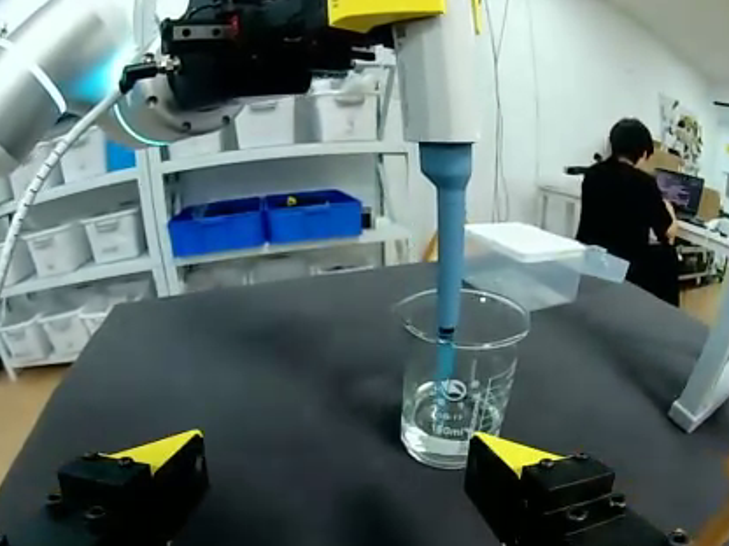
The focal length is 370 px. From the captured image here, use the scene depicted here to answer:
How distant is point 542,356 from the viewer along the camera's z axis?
0.914ft

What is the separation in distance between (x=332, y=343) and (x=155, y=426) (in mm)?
161

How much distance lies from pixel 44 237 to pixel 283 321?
1.669 metres

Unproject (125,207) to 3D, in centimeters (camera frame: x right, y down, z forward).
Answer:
(-130.6, -39.5, 171.6)

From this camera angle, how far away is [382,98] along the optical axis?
1.894 metres

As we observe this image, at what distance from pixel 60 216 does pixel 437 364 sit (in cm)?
234.7

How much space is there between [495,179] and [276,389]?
2403 millimetres

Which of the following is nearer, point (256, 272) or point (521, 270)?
point (521, 270)

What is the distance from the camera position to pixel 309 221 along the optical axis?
5.075 feet

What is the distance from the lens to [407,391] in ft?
0.594

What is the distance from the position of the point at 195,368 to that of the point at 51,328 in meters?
1.763

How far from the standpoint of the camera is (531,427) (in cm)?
20.0

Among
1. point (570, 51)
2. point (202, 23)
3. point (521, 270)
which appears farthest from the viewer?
point (570, 51)

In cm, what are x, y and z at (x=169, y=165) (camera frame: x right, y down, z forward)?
(-80.8, -47.3, 135.8)

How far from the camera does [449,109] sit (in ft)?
0.394

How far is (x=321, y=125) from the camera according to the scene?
1.497 metres

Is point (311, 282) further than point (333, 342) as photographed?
Yes

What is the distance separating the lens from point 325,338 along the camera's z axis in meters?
0.322

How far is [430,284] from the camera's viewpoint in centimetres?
44.0

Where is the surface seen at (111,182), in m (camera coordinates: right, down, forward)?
(-1.081, -0.421, 1.299)

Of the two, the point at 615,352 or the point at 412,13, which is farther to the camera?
the point at 615,352

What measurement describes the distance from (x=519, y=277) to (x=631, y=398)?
16.8 centimetres

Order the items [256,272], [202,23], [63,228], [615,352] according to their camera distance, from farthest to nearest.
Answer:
[256,272] → [63,228] → [615,352] → [202,23]
